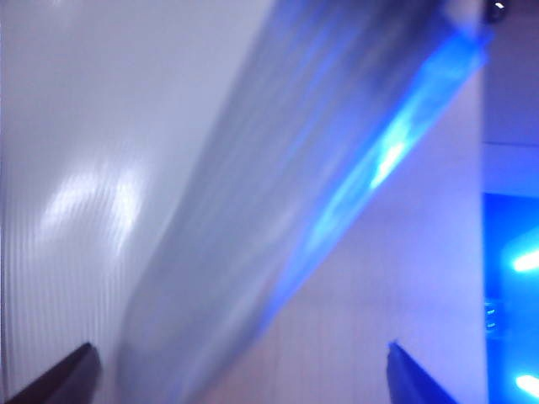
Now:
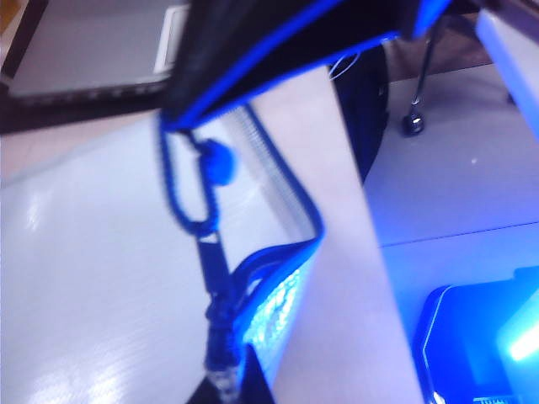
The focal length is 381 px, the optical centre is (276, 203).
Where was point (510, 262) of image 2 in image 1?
out of view
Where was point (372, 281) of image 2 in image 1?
[459, 127]
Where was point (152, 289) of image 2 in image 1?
[191, 86]
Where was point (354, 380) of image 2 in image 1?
[410, 227]
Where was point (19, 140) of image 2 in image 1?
out of view
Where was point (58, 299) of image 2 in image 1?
[80, 76]
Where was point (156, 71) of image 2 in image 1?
out of view
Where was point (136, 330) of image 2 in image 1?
[168, 127]
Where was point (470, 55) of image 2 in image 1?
out of view
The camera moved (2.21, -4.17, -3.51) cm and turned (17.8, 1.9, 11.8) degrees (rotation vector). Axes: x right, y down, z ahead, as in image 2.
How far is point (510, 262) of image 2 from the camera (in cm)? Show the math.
Match in image 1: out of view, so can't triangulate
Depth ≈ 94.7 cm
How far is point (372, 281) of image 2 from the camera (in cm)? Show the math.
Match in image 1: (459, 127)
Lens distortion: small
Without the rotation = (459, 127) rotated by (-17.8, -1.9, -11.8) degrees = (432, 213)
Shift in y = 213 − 281 = -68 px
Pixels from centre = 213 − 203 = 10 px
Depth = (focal length × move down − pixels from centre × move ahead) / shift = (381 × (-4.17) − 10 × (-3.51)) / (-68) = (-1588.77 − (-35.1)) / (-68) = -1553.67 / (-68) = 22.8 cm
